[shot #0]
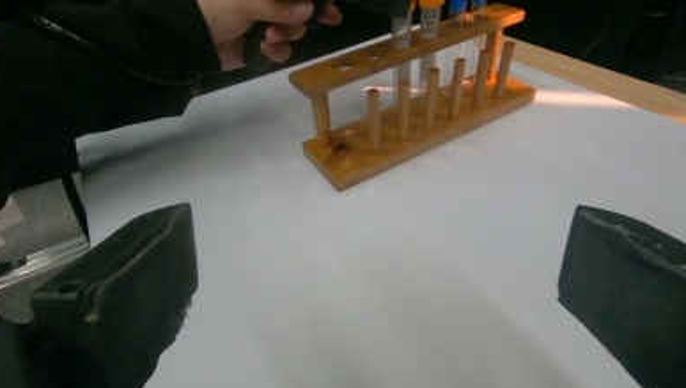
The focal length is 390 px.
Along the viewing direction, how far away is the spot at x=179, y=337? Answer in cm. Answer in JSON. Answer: {"value_cm": 24}
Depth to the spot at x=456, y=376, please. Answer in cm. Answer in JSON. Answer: {"value_cm": 21}
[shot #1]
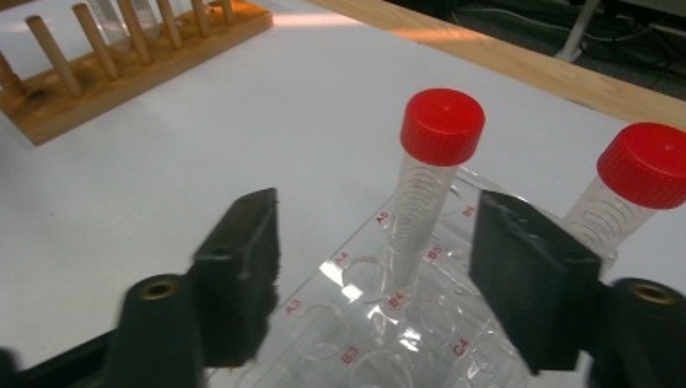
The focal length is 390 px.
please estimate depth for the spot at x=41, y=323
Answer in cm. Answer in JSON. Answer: {"value_cm": 19}
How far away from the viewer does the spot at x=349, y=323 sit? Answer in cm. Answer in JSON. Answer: {"value_cm": 19}
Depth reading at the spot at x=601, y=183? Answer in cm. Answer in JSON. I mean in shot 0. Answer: {"value_cm": 31}
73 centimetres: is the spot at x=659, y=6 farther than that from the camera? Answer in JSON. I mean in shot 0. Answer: {"value": true}
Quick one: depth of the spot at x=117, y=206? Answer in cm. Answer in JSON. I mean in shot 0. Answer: {"value_cm": 34}
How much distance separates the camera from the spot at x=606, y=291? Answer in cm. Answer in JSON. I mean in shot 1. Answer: {"value_cm": 7}
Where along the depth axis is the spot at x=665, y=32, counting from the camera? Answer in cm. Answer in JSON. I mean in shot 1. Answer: {"value_cm": 163}
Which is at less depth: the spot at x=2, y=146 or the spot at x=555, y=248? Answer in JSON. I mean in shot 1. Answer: {"value": "spot at x=555, y=248"}
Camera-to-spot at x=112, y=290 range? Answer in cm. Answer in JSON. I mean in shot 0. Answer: {"value_cm": 6}
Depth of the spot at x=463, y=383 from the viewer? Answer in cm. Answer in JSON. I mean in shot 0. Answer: {"value_cm": 20}
